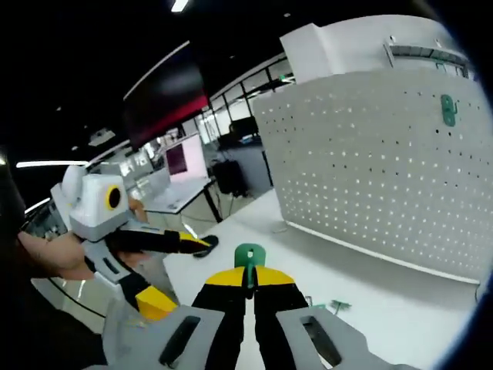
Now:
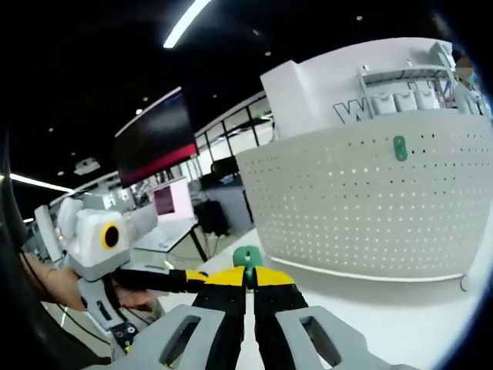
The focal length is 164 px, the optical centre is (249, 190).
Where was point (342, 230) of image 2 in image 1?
[374, 200]
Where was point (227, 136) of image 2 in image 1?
[246, 97]
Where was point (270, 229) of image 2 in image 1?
[291, 189]
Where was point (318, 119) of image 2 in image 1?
hidden
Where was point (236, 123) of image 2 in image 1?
[256, 85]
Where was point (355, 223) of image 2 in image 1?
[390, 194]
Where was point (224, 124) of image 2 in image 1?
[243, 85]
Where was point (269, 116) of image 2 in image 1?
[290, 78]
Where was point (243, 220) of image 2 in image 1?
[262, 181]
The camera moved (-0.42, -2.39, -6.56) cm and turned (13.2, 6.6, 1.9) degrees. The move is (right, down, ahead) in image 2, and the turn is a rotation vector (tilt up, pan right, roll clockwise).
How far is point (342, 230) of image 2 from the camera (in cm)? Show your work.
In image 1: (374, 200)
Lens distortion: too large to triangulate
Estimated depth ≈ 31.8 cm
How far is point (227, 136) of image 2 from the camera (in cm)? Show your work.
In image 1: (246, 97)
Lens distortion: too large to triangulate
Estimated depth ≈ 465.8 cm
